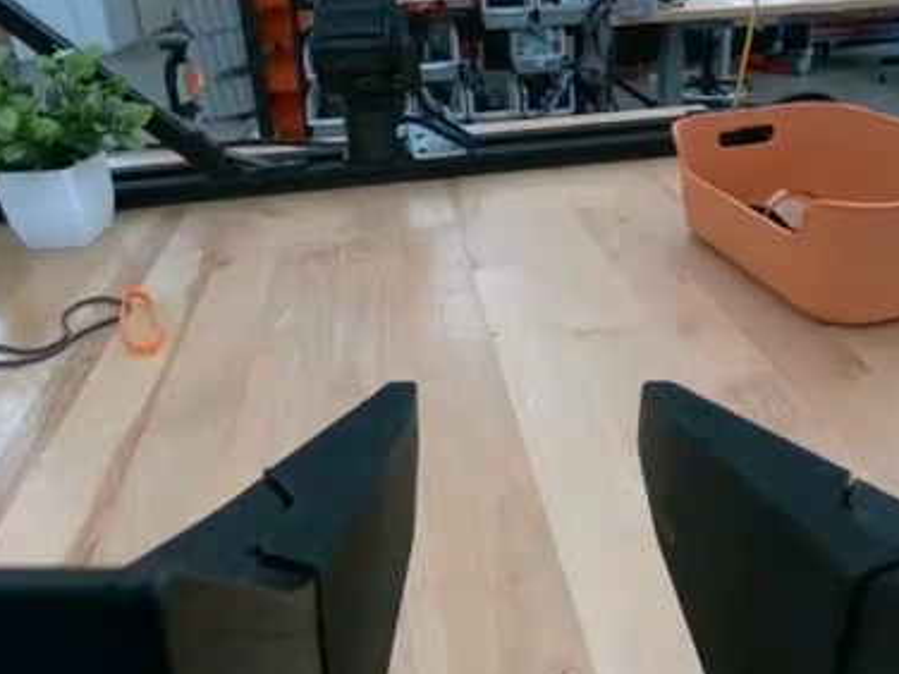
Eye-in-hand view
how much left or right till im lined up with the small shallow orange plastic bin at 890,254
21.9 cm right
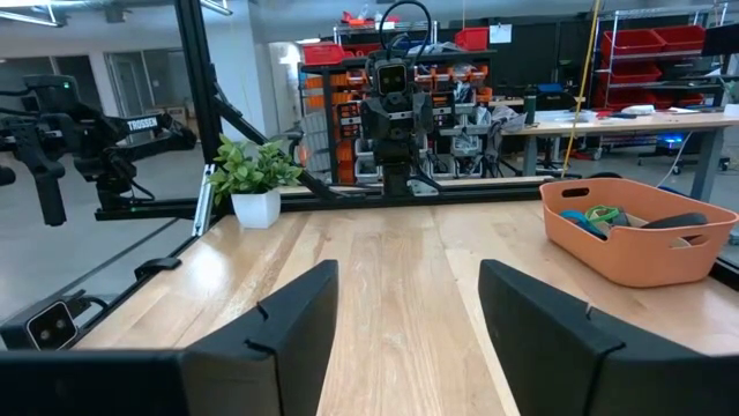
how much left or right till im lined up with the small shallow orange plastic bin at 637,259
28.1 cm right
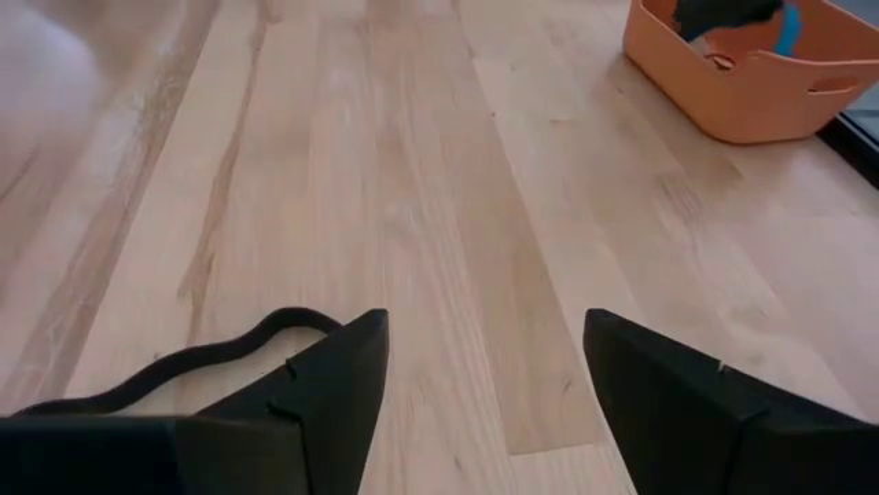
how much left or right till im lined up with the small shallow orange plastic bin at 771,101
23.5 cm right
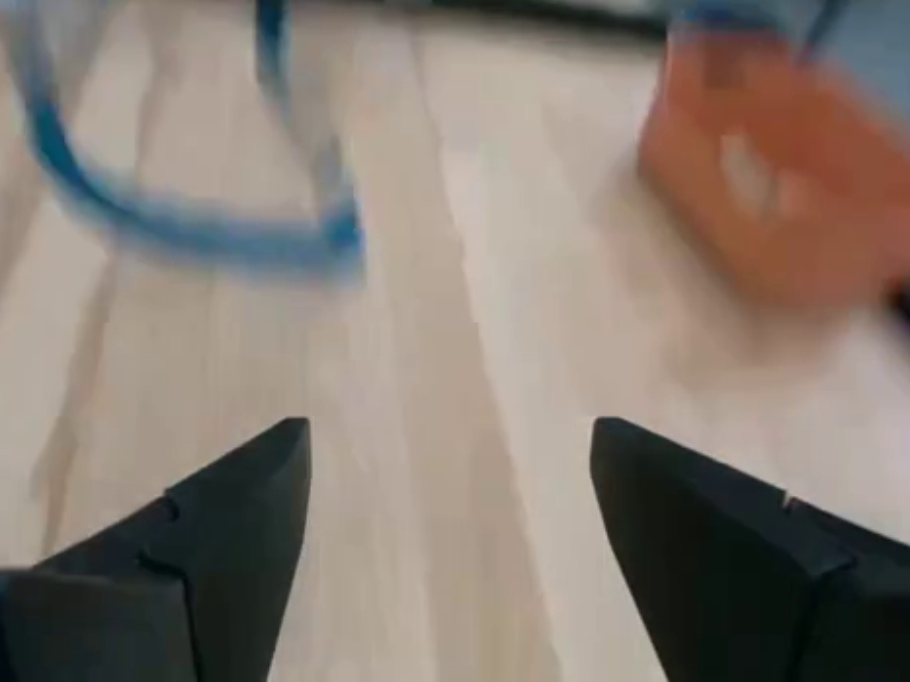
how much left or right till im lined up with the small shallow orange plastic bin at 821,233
22.5 cm right
